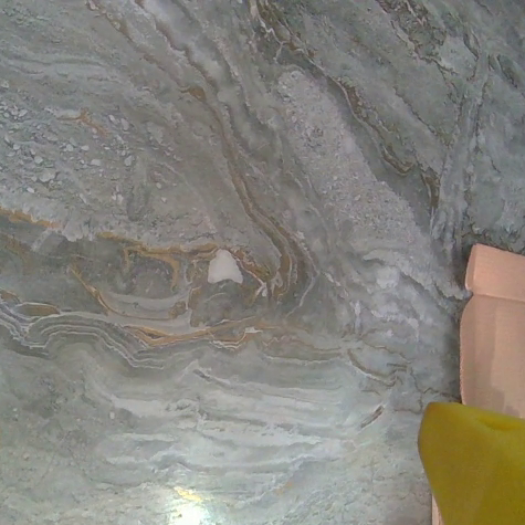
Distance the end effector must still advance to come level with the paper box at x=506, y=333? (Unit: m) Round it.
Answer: 0.25 metres
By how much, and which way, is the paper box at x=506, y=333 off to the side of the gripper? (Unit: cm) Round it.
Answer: 26 centimetres right
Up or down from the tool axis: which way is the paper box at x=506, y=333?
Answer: down
